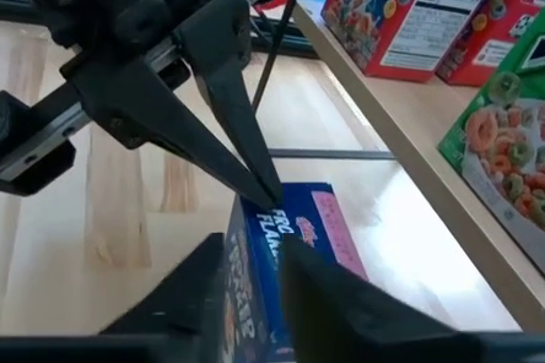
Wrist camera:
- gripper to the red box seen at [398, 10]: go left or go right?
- Right!
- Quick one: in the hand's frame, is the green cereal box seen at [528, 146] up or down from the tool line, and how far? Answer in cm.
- Up by 2.1 centimetres.
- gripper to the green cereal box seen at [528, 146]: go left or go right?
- Right!
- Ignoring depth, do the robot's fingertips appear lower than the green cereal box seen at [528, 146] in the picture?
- Yes.
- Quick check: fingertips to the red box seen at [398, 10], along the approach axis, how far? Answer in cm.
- Approximately 11.4 centimetres.
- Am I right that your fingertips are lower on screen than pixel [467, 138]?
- Yes.
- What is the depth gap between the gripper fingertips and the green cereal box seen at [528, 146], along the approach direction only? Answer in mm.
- 39 millimetres.
